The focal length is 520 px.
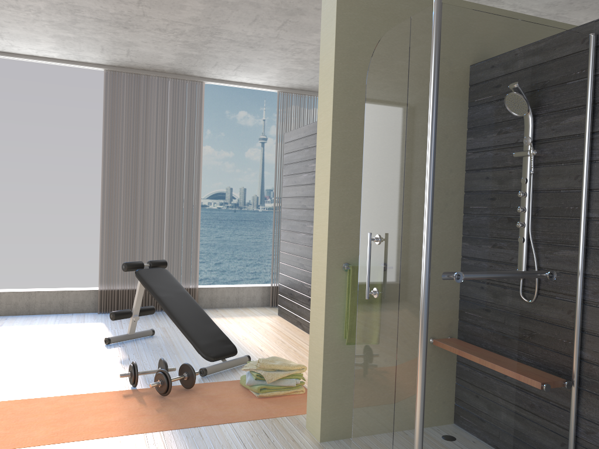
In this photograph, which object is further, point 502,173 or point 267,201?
point 267,201

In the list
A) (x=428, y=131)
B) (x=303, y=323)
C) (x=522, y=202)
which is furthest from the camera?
(x=303, y=323)

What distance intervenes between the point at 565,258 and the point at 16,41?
508 cm

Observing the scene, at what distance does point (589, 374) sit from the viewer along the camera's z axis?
2.28 m

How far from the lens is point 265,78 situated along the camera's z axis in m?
6.01

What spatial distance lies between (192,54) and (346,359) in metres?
3.63

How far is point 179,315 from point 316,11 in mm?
2607

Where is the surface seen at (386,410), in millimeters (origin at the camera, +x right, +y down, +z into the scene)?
(376, 798, 2230)

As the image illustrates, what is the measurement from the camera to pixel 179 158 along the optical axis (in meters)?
6.08

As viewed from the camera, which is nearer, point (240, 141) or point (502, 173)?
point (502, 173)

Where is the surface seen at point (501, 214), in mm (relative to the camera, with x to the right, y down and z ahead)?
(824, -42, 2120)

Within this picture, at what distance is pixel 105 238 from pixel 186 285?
1068mm

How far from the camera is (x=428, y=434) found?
203 cm

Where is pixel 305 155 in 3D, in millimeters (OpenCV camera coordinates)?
(58, -722, 5448)

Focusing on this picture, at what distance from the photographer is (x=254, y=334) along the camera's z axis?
5164 millimetres

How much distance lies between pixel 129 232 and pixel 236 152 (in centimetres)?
3075

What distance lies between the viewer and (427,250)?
6.56 ft

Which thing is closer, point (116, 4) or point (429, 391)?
point (429, 391)

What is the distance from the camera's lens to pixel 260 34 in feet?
14.8

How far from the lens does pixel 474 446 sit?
2118 millimetres

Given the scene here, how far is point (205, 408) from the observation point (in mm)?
3208

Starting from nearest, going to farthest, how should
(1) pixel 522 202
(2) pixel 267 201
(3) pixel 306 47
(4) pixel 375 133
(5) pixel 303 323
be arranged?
(1) pixel 522 202
(4) pixel 375 133
(3) pixel 306 47
(5) pixel 303 323
(2) pixel 267 201

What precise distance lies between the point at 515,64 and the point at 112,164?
15.6 ft
